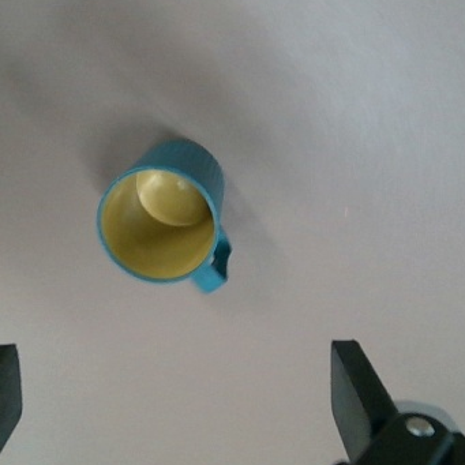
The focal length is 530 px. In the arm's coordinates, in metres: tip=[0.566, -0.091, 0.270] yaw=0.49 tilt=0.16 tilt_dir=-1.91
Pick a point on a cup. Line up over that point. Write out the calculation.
Cup: at (160, 210)
Where the gripper would land: (233, 157)
Offset right in the picture ≈ -0.061 m
Offset up in the picture ≈ -0.044 m
Picture right, in the arm's axes = (cos(yaw), sin(yaw)) = (cos(0.49), sin(0.49)) = (0.882, 0.471)
Picture up, in the arm's axes = (-sin(yaw), cos(yaw)) = (-0.471, 0.882)
Move = offset right × picture right + offset up × picture up = -0.061 × (0.882, 0.471) + (-0.044) × (-0.471, 0.882) = (-0.033, -0.068) m
Goal = tip + move = (0.566, -0.091) + (-0.033, -0.068) = (0.533, -0.159) m
Distance to move = √((-0.033)² + (-0.068)²) = 0.076 m
Lined up before moving (within 0.02 m)? 0.076 ≥ 0.02, so no
